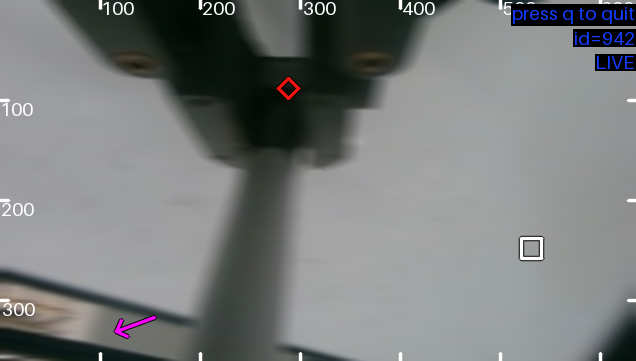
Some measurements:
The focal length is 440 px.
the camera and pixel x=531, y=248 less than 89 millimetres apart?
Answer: No.
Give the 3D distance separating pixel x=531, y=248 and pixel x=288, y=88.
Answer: Around 148 millimetres.
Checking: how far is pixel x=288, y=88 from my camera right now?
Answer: Around 96 millimetres.
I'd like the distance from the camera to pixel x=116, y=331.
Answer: Around 1393 millimetres.
